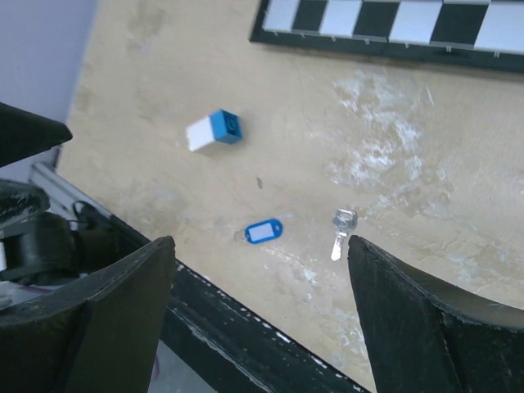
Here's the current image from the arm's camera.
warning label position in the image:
not in this picture
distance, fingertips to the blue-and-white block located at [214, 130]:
291mm
